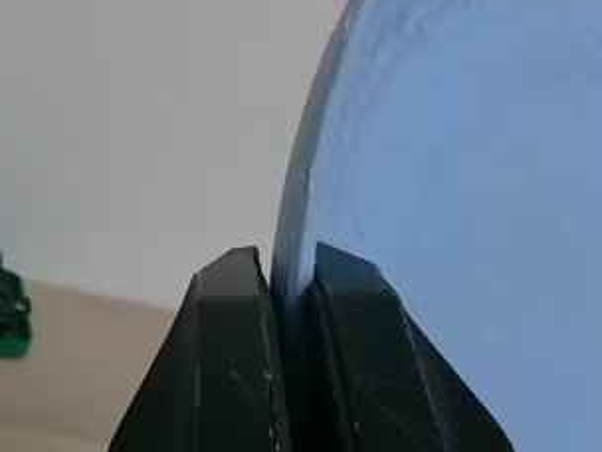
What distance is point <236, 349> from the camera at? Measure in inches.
2.8 in
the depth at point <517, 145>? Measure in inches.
5.7 in
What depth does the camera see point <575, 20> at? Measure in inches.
6.2 in
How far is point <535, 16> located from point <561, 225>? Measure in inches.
1.5 in
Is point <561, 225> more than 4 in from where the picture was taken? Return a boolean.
true
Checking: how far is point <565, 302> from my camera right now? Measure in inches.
5.9 in
